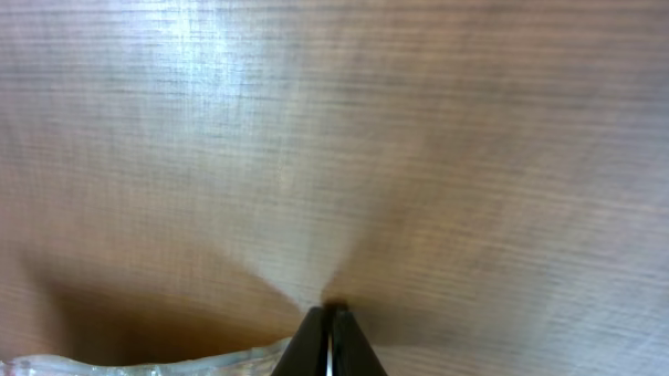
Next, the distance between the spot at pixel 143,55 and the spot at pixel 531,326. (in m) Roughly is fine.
0.11 m.
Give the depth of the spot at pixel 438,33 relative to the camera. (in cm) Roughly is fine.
7 cm.
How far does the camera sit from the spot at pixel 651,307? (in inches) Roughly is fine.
3 in.
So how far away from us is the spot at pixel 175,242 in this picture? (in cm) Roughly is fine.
10 cm.
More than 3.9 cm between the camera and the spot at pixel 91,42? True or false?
True.
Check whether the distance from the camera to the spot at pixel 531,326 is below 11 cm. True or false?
True.
